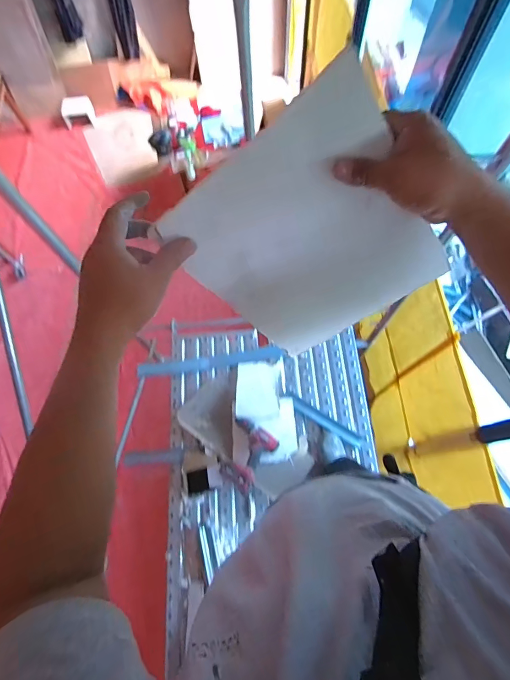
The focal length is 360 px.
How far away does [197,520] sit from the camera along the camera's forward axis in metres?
1.34

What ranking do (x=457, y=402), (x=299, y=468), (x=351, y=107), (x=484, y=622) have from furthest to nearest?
(x=457, y=402), (x=299, y=468), (x=351, y=107), (x=484, y=622)

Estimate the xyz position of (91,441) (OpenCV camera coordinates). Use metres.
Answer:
(-0.160, 0.100, 0.355)

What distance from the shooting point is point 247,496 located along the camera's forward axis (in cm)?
136.6

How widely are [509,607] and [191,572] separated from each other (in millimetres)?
1350

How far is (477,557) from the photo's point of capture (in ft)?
0.77

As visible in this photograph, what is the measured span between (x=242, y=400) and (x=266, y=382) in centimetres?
12.9

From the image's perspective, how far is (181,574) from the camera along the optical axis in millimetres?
1303

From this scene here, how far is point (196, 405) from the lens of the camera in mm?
1455

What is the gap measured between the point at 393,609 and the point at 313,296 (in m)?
0.31

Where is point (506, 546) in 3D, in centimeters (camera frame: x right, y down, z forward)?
(16.2, 13.3, 23.4)

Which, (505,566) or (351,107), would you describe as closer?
(505,566)

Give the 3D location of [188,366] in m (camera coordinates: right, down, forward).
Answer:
(-0.279, 0.113, 1.530)

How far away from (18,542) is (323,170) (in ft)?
1.39

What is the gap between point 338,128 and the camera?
30.9 cm

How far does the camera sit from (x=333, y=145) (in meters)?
0.32

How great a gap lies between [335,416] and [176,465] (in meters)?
0.65

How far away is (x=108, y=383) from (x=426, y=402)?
6.861 ft

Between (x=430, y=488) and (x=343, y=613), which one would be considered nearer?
(x=343, y=613)

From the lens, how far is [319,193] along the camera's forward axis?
0.35 meters

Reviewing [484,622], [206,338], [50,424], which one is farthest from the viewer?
[206,338]

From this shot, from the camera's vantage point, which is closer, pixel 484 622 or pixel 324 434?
pixel 484 622

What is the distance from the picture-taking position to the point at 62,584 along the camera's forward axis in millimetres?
318
